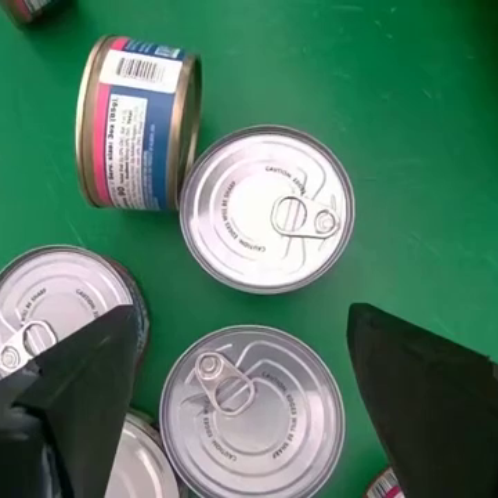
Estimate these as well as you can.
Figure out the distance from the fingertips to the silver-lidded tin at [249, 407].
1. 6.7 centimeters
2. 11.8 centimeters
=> 2
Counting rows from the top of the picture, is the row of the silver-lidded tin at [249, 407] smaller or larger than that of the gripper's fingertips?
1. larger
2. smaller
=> 1
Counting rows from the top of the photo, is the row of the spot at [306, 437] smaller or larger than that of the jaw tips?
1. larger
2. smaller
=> 1
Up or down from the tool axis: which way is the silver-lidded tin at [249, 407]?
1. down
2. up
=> 1
